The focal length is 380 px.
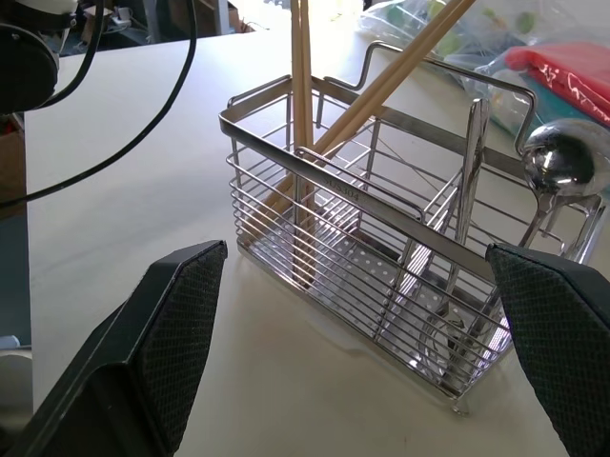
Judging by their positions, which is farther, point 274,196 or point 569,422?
point 274,196

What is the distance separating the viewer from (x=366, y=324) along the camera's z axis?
27.2cm

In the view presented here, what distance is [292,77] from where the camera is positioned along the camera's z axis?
27.1cm

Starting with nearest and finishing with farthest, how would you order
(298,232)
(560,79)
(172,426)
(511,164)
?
(172,426)
(511,164)
(298,232)
(560,79)

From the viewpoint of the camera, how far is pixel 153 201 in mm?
381

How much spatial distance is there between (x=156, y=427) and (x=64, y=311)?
0.284 metres

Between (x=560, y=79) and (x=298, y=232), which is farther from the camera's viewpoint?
(x=560, y=79)

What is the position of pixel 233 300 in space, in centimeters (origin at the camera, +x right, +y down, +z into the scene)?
(-5.5, 5.9, 30.7)

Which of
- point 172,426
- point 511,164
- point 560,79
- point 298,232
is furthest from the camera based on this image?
point 560,79

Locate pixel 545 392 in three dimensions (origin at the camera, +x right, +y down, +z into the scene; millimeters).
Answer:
(50, 34, 75)

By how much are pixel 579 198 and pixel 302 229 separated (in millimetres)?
158

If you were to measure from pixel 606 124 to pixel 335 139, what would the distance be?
0.338 m

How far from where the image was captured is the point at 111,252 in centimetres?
33.5

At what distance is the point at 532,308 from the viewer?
8.0cm

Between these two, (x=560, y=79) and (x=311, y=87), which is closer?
(x=311, y=87)

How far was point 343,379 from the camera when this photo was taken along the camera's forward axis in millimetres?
263

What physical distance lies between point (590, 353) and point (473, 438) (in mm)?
215

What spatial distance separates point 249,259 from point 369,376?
0.140 metres

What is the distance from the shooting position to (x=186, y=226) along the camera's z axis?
14.17 inches

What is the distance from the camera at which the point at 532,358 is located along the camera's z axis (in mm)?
79

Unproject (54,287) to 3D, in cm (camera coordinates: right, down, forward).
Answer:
(-20.5, 4.9, 30.9)

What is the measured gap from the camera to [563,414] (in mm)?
70

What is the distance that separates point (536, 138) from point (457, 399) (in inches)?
6.76
